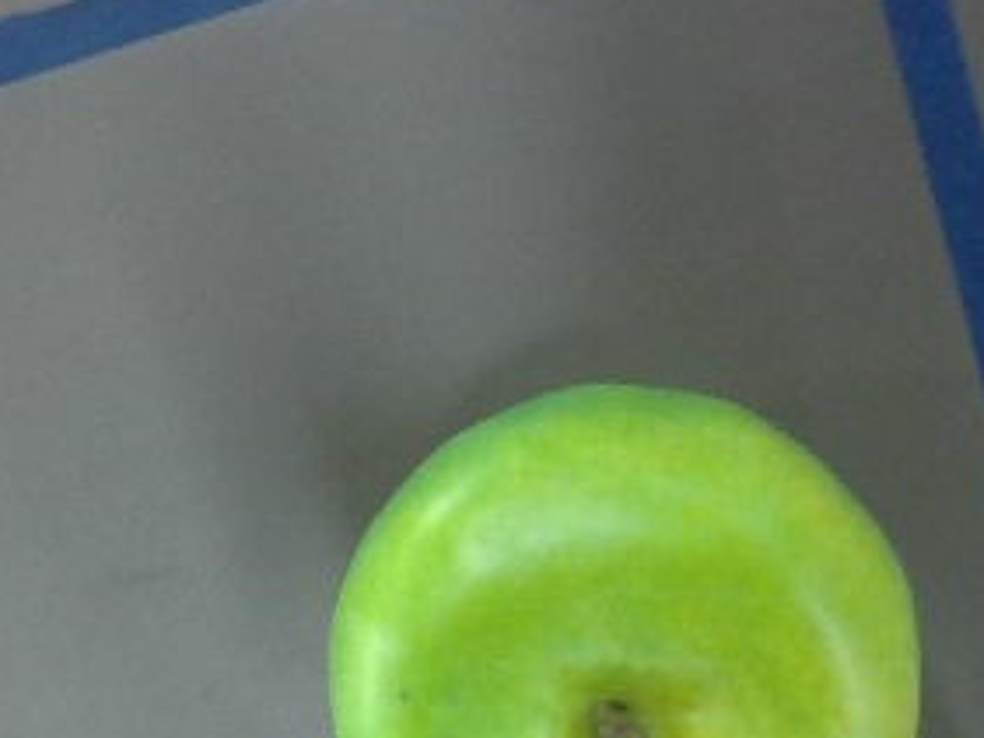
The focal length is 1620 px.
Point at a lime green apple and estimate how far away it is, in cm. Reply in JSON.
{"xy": [628, 638], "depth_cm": 19.7}
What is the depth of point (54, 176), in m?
0.254
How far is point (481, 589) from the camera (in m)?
0.198
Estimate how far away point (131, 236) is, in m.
0.255
